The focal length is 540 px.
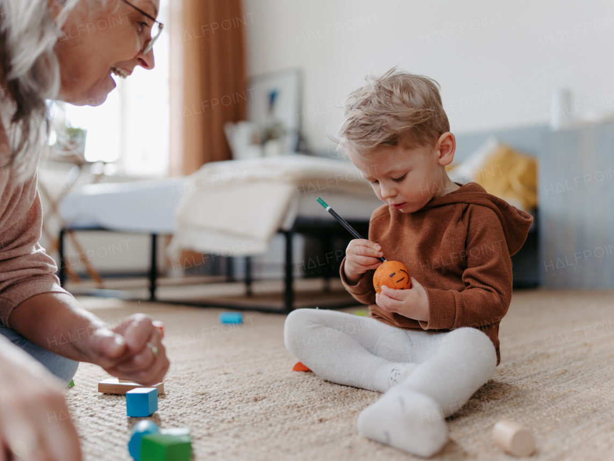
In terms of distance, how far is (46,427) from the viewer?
38 centimetres

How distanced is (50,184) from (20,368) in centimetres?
335

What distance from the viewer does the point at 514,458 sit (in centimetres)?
57

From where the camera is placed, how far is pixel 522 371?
3.24 ft

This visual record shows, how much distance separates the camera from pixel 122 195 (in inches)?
91.4

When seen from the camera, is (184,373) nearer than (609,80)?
Yes

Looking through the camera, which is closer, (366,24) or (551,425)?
(551,425)

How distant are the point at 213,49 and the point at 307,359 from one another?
148 inches

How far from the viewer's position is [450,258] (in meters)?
0.85

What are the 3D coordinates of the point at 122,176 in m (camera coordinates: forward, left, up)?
(3.87, 1.33, 0.39)

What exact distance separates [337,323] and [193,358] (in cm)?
36

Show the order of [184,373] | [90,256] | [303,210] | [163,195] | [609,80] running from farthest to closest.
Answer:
[90,256], [609,80], [163,195], [303,210], [184,373]

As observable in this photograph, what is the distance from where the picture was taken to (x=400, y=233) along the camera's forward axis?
93 centimetres

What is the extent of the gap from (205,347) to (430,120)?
734 mm

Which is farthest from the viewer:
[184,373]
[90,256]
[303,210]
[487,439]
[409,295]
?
[90,256]

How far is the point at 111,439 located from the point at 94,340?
0.44 ft

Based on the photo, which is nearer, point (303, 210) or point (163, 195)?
point (303, 210)

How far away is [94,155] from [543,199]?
2772 millimetres

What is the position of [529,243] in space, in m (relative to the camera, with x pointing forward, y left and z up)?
(2.97, -1.21, -0.07)

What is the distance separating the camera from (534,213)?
2901 millimetres

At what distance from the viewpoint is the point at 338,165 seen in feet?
6.45

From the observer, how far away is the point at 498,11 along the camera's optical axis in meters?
3.27

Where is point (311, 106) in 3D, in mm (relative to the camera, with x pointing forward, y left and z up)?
(4171, -37, 953)
